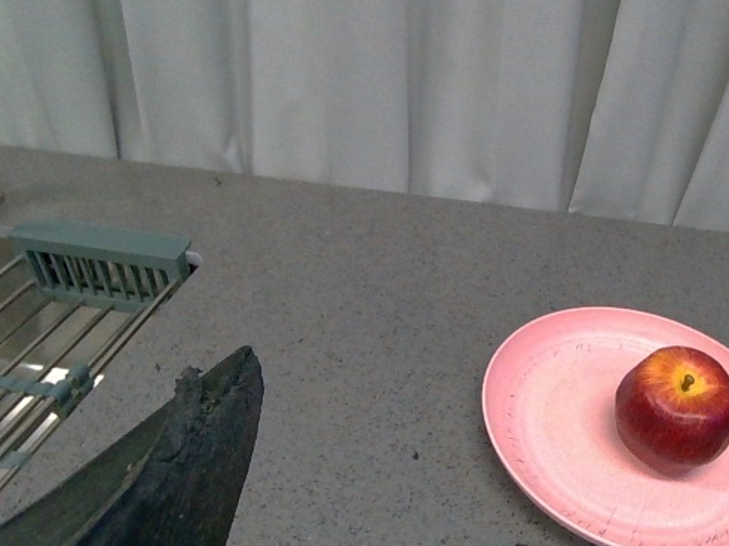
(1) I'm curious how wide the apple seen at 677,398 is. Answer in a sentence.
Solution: The apple seen at 677,398 has a width of 3.3 inches.
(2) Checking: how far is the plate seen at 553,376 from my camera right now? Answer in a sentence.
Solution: Along the camera's viewing axis, the plate seen at 553,376 is 19.1 inches out.
